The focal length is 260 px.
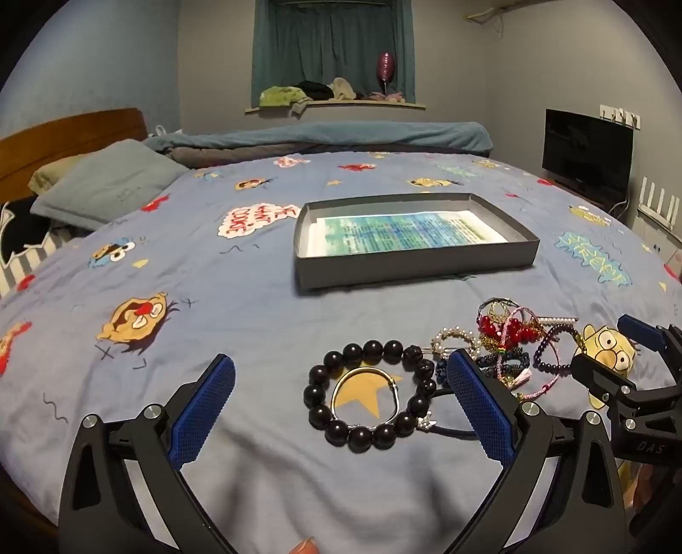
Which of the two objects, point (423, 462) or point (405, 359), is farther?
point (405, 359)

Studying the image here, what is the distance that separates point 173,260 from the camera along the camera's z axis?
0.337 m

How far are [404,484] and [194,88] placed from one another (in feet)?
9.120

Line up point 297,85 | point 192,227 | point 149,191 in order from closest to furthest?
1. point 192,227
2. point 149,191
3. point 297,85

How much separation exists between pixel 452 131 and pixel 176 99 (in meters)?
2.302

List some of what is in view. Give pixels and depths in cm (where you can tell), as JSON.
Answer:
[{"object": "big black bead bracelet", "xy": [370, 396]}, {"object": "wooden headboard", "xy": [64, 132]}, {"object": "grey shallow box", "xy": [409, 266], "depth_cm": 25.9}, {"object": "folded blanket", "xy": [320, 137], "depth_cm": 110.0}, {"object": "TV", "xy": [586, 156]}]

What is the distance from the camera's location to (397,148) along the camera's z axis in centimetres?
112.5

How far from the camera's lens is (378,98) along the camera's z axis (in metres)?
2.167

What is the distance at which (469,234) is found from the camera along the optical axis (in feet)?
1.162

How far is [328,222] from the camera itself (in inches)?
16.21

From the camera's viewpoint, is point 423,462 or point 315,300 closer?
point 423,462

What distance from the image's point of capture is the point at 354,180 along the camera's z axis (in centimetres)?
66.1

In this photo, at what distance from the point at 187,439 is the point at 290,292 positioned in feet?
0.699

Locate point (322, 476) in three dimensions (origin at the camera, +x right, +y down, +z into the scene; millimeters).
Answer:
(-11, 113, 121)

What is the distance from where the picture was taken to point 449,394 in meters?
0.162

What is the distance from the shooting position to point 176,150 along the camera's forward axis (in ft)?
3.307

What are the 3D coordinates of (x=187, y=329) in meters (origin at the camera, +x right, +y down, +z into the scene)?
(-0.146, 0.046, 0.217)

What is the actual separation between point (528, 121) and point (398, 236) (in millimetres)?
2050
